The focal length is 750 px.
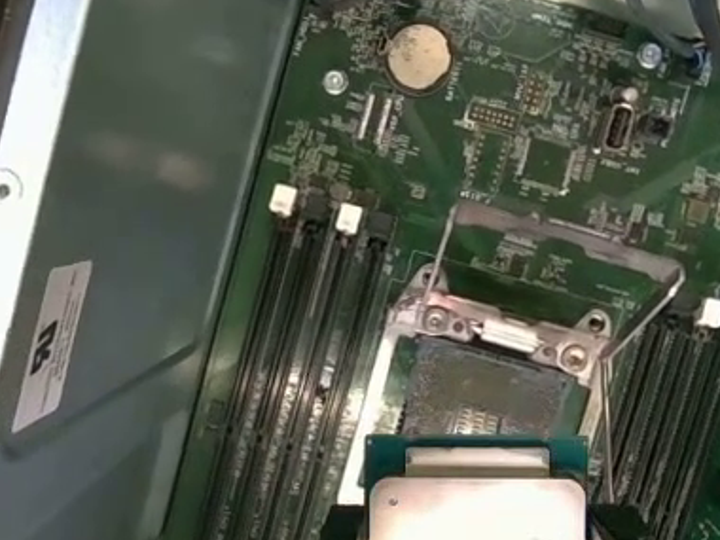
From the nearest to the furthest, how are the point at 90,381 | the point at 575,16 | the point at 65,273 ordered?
the point at 65,273
the point at 90,381
the point at 575,16

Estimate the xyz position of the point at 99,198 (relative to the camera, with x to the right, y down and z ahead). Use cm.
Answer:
(-4.7, -1.3, 14.1)

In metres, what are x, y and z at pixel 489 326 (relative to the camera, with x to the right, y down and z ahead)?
(0.041, 0.018, 0.236)

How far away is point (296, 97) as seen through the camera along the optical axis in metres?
0.244

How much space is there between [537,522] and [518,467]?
0.43 inches

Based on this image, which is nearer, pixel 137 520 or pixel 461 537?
pixel 461 537

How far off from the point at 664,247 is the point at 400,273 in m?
0.087

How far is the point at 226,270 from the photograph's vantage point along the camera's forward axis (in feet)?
0.813

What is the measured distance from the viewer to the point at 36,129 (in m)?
0.098

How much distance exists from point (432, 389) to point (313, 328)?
1.72 inches

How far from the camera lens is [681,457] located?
0.784 feet

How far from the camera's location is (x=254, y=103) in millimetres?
231

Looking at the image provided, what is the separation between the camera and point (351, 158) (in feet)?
0.801

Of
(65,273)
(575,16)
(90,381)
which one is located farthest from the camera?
(575,16)

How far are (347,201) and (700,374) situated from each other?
0.419 ft

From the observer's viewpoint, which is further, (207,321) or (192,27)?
(207,321)

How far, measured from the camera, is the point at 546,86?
0.236 m

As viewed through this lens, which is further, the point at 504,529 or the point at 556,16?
the point at 556,16

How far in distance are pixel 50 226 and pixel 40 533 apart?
7.4cm

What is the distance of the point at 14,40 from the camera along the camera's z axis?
0.318 feet

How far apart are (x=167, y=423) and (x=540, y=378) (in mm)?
119

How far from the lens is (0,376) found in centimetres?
10.3

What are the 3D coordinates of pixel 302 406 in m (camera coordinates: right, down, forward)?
(-0.018, 0.045, 0.252)
